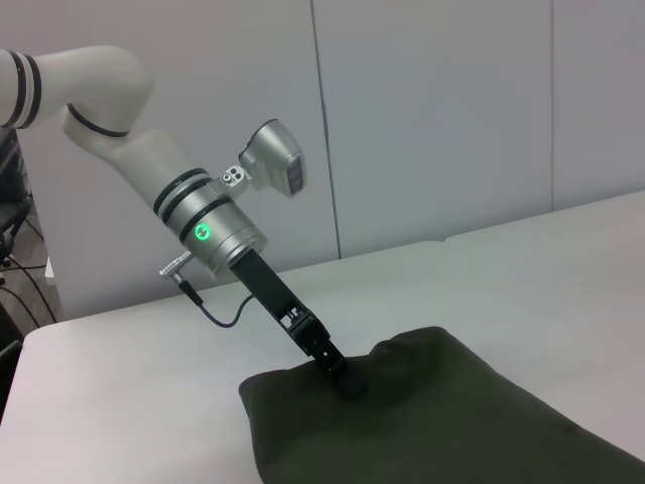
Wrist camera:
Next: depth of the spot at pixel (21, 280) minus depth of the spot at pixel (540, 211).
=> 948 mm
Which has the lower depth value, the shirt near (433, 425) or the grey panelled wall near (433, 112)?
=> The shirt
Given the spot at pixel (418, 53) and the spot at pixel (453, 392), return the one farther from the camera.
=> The spot at pixel (418, 53)
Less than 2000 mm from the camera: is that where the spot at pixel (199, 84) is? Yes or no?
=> Yes
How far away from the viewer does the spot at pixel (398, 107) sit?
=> 899 mm
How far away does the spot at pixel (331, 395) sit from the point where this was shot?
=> 544 mm
